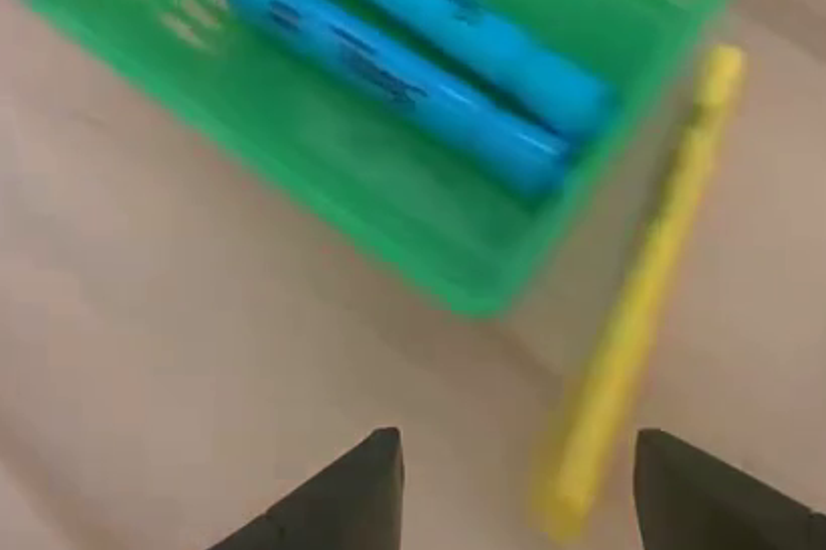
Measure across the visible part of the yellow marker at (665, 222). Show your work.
Real span ≈ 14.0 cm
Endpoints: (546, 533), (733, 48)
Span in the image = sqrt((733 - 546)^2 + (533 - 48)^2) = 520 px
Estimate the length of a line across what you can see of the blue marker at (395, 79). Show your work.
Real span ≈ 1.5 cm
Endpoints: (383, 100), (411, 53)
Span in the image = sqrt((411 - 383)^2 + (100 - 53)^2) = 55 px
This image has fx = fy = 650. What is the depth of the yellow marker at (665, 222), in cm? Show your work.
Depth = focal length * real span / span in the image = 650 * 14.0 / 520 = 17.5 cm
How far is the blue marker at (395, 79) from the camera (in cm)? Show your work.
Depth = focal length * real span / span in the image = 650 * 1.5 / 55 = 17.7 cm
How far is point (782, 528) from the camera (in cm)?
6.9
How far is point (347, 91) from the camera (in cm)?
20.3
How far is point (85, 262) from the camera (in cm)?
22.1
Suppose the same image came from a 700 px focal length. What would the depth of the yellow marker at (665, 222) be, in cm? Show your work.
Depth = focal length * real span / span in the image = 700 * 14.0 / 520 = 18.8 cm
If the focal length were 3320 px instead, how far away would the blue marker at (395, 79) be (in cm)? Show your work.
Depth = focal length * real span / span in the image = 3320 * 1.5 / 55 = 90.5 cm
